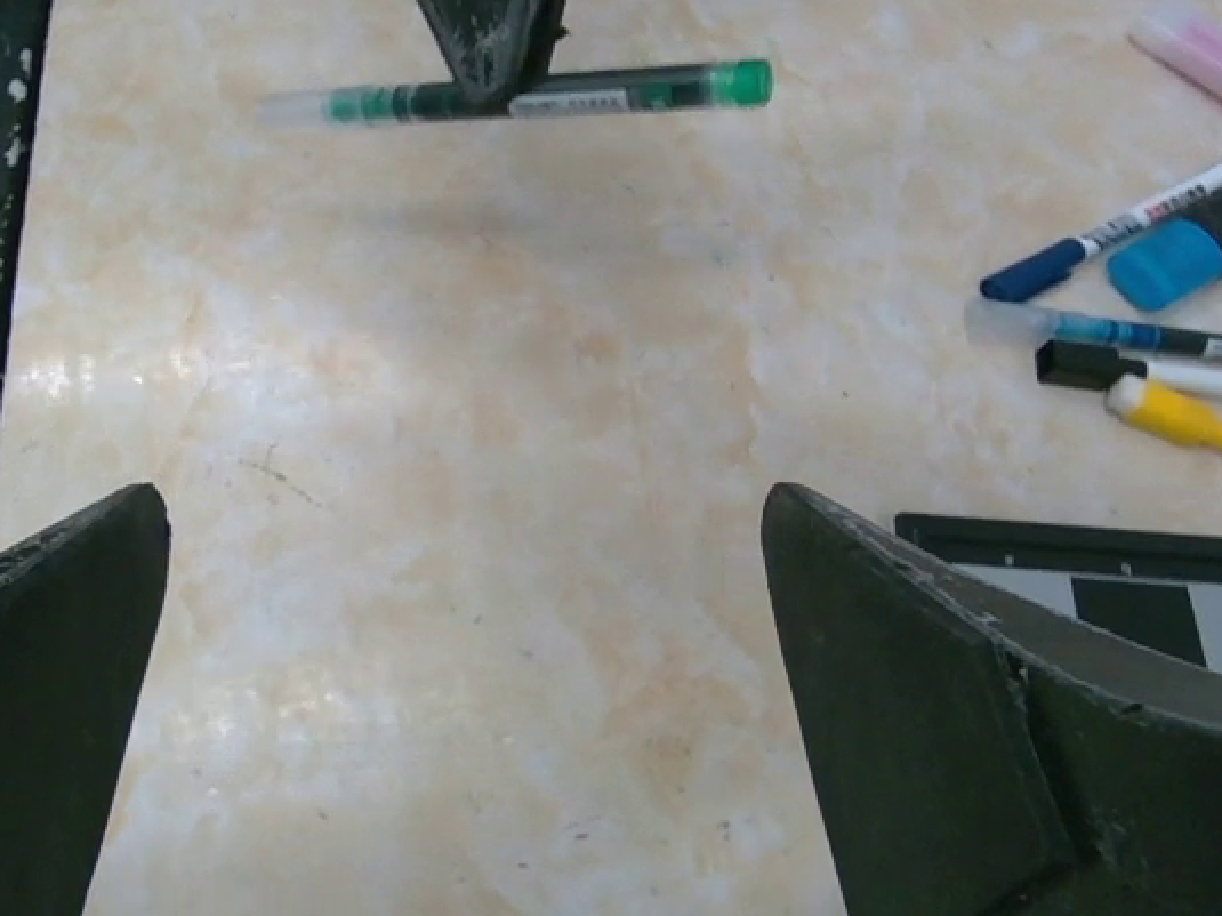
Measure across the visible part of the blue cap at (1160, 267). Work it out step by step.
Actual span: about 3.8 cm
Opposite edges: (1118, 290), (1215, 239)
Span in the image = sqrt((1215 - 1118)^2 + (290 - 239)^2) = 110 px
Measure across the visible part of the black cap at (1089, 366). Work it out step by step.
Actual span: about 3.6 cm
Opposite edges: (1035, 361), (1144, 373)
Span in the image = sqrt((1144 - 1035)^2 + (373 - 361)^2) = 110 px
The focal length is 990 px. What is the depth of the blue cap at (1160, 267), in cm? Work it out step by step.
Distance = focal length * actual span / span in the image = 990 * 3.8 / 110 = 34.2 cm
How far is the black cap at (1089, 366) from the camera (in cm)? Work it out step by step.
Distance = focal length * actual span / span in the image = 990 * 3.6 / 110 = 32.4 cm
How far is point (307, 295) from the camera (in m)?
0.359
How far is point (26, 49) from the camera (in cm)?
40.8
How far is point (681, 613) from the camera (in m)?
0.311
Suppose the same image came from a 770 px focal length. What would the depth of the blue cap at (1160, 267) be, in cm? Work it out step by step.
Distance = focal length * actual span / span in the image = 770 * 3.8 / 110 = 26.6 cm
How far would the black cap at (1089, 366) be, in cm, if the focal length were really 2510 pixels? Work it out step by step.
Distance = focal length * actual span / span in the image = 2510 * 3.6 / 110 = 82.1 cm
